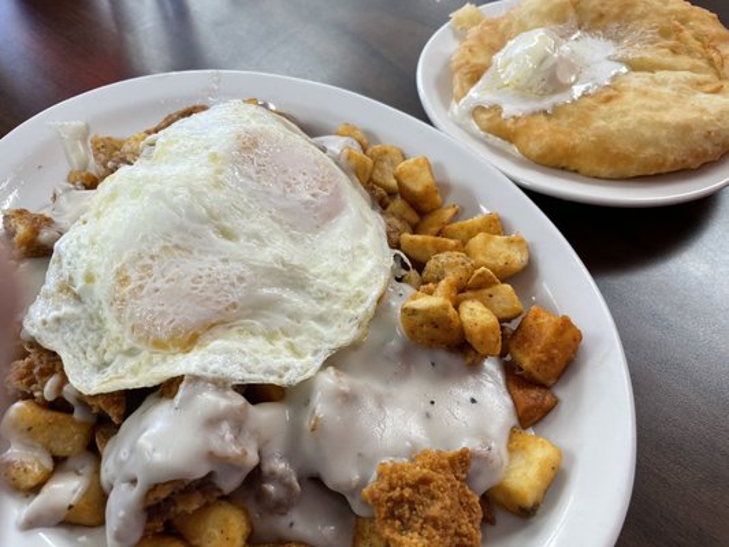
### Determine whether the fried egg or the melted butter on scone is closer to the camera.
fried egg

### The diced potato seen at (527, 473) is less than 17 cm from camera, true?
no

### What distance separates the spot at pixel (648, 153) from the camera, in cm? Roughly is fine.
42

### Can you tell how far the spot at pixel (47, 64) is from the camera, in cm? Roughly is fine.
51

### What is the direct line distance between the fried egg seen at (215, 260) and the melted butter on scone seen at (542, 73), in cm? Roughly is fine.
19

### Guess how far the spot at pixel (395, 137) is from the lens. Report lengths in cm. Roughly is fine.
44

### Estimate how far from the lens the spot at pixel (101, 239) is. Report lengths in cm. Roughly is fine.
34

